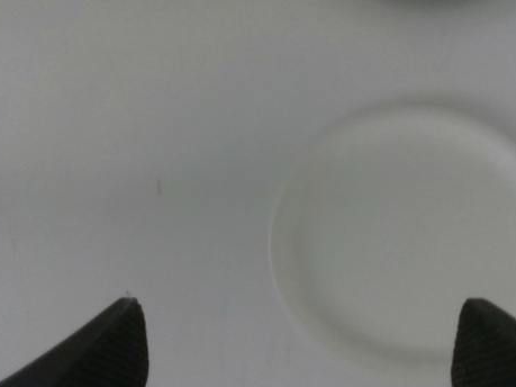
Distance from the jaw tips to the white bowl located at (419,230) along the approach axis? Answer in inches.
8.3 in
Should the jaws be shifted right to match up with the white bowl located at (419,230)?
Yes
